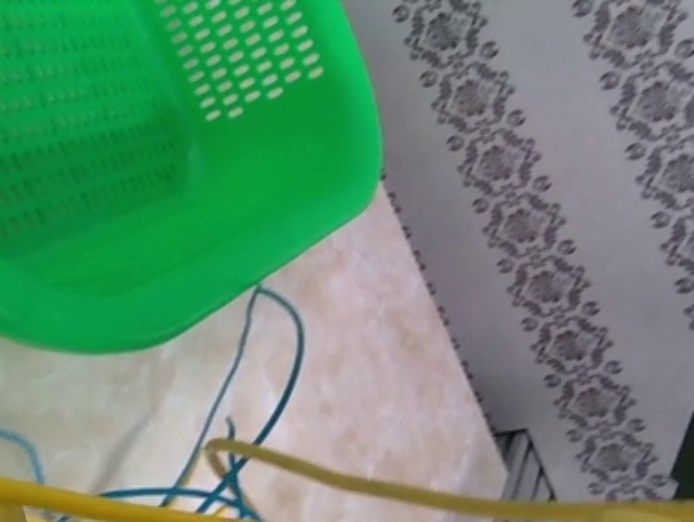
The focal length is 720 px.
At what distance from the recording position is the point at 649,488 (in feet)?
2.211

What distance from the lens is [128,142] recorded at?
0.336 metres

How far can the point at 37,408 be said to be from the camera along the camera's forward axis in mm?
261

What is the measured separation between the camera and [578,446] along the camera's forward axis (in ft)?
2.253

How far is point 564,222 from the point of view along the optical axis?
2.042 feet

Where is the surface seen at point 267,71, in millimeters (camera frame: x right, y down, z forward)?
(-40, -94, 358)

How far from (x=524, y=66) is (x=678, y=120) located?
4.90 inches

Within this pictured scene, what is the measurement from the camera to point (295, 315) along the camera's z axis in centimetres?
42.4

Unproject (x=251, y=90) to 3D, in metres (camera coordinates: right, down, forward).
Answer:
(-0.049, -0.086, 0.361)

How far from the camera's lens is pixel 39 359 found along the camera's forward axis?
0.876ft

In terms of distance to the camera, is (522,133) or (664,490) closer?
(522,133)

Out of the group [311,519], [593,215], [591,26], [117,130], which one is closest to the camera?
[117,130]

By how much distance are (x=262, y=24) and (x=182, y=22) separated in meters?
0.043

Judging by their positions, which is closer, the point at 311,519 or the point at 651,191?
the point at 311,519

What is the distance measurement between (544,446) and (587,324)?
137 mm

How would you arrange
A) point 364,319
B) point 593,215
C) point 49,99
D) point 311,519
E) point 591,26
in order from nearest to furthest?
point 49,99, point 311,519, point 364,319, point 591,26, point 593,215

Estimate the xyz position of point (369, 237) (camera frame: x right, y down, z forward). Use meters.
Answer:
(0.016, -0.017, 0.540)

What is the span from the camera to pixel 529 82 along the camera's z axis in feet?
1.954

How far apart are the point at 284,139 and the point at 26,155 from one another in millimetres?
123

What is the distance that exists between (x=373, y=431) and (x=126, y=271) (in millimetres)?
271

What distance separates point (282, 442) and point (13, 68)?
0.737 ft

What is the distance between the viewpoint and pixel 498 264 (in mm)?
657

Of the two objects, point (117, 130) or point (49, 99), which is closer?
point (49, 99)
